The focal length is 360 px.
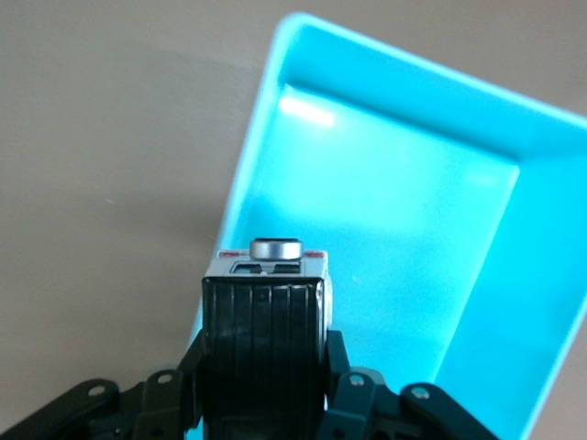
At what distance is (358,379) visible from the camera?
114mm

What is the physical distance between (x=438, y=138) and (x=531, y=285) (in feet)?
0.450

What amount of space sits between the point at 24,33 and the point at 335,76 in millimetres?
235

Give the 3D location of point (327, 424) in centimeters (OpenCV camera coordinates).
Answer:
(0.8, 5.1, 8.9)

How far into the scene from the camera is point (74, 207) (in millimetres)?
289

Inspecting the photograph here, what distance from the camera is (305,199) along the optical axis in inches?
11.90

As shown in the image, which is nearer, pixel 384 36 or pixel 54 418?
pixel 54 418

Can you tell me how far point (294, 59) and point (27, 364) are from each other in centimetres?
33.9

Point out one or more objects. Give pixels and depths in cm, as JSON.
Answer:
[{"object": "black ribbed roof panel", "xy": [264, 316], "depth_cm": 13.3}]

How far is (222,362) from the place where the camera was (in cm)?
13.4

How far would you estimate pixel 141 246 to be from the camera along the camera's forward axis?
29.9cm

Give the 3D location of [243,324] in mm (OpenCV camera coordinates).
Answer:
(-20, 39, 133)

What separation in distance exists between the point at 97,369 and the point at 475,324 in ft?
1.112

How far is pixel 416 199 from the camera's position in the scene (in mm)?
310

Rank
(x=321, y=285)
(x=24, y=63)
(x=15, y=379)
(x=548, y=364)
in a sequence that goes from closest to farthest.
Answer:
(x=321, y=285)
(x=548, y=364)
(x=24, y=63)
(x=15, y=379)

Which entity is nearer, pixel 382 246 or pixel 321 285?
pixel 321 285

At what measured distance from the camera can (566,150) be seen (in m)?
0.251

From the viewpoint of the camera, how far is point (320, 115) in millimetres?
291
